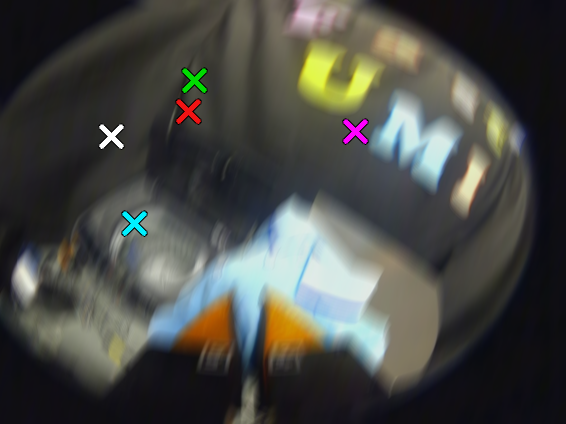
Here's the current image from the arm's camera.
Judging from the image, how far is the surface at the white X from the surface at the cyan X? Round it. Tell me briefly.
Around 46 centimetres, point to point.
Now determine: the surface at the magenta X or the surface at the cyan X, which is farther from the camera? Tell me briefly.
The surface at the magenta X, I'd say.
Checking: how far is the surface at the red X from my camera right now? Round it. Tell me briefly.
Roughly 69 centimetres.
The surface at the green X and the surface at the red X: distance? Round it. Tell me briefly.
19 centimetres
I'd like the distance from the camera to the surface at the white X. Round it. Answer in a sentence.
Its depth is about 43 centimetres.
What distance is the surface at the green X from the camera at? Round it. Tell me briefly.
57 centimetres from the camera.
